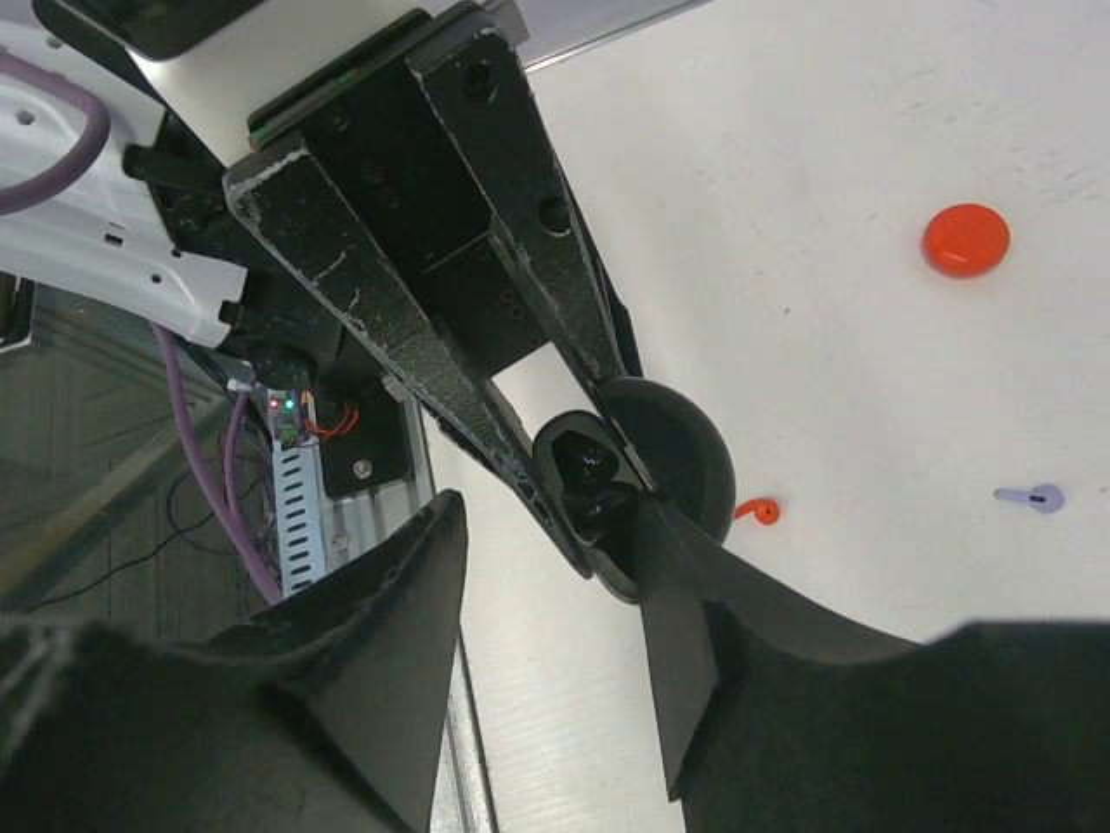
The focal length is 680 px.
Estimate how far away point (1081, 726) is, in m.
0.031
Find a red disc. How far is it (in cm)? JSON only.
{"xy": [965, 243], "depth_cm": 42.8}
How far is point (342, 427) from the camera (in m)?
0.507
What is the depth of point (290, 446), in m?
0.529
